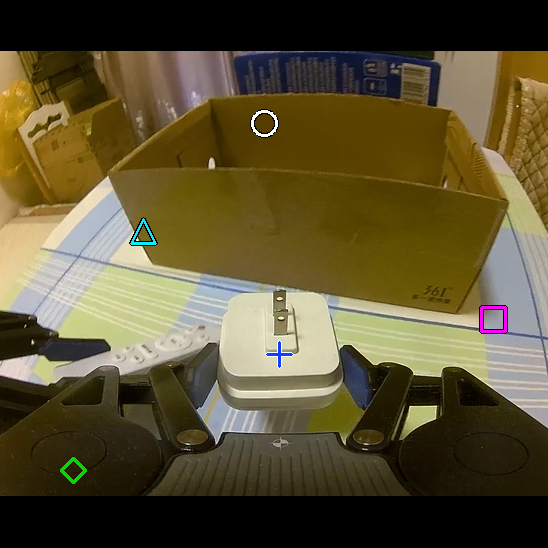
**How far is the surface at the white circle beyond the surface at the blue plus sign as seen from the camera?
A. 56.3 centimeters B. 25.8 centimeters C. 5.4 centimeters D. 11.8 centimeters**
B.

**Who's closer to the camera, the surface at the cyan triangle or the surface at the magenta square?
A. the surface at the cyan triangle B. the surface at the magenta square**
B.

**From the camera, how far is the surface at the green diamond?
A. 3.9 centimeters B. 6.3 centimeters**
A.

